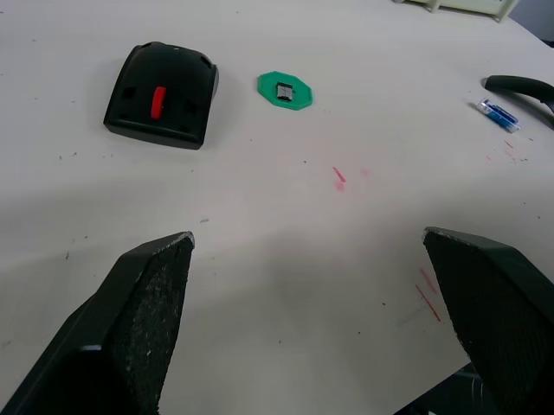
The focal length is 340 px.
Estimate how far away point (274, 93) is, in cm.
25.6
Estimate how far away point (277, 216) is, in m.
0.19
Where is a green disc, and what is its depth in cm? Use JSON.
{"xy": [283, 90], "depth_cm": 26.1}
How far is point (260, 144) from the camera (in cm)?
21.9
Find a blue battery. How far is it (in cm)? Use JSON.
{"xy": [495, 112], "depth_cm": 35.6}
